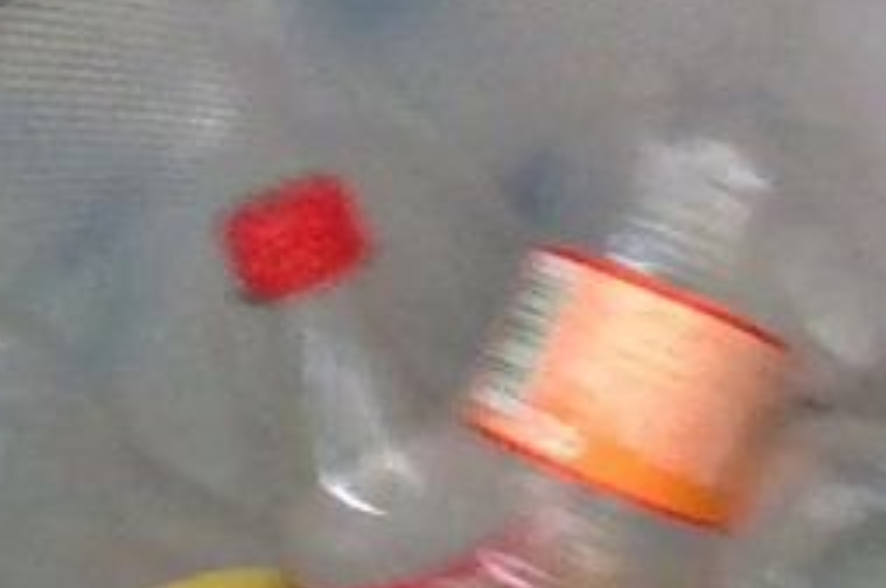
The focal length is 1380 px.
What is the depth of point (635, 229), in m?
0.284
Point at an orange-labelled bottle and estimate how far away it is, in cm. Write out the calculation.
Location: (632, 376)
Edges: (464, 421), (736, 500)
Size in the image = sqrt((736 - 464)^2 + (500 - 421)^2) = 283 px
Actual size: about 5.6 cm
Distance from the camera = focal length * actual size / size in the image = 1380 * 5.6 / 283 = 27.3 cm
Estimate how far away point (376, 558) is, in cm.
29.7
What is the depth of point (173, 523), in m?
0.286
